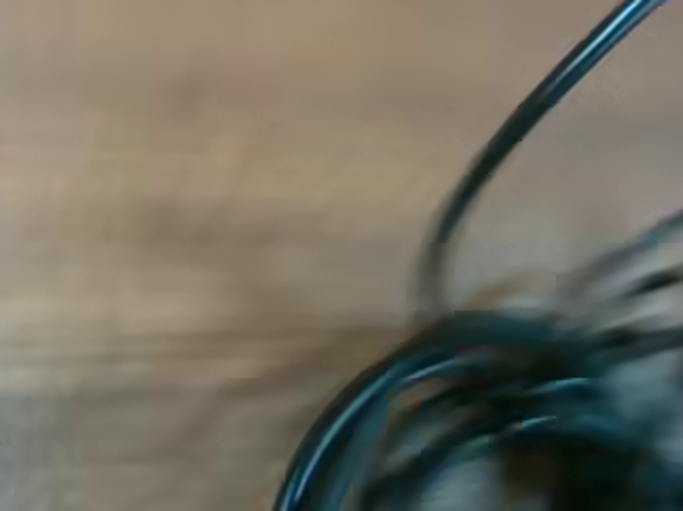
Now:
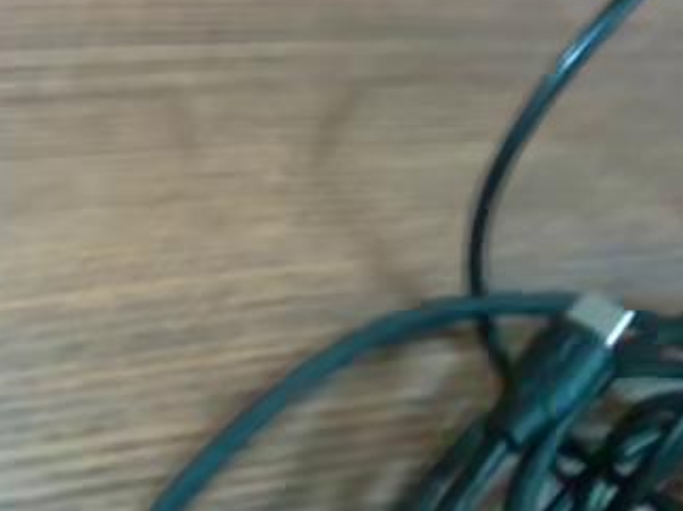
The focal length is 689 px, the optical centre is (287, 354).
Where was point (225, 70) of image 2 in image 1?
out of view
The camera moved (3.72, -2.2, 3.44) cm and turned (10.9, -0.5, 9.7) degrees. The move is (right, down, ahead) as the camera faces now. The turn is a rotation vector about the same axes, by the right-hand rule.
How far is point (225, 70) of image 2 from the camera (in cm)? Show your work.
Match in image 1: out of view, so can't triangulate
Depth ≈ 13.5 cm
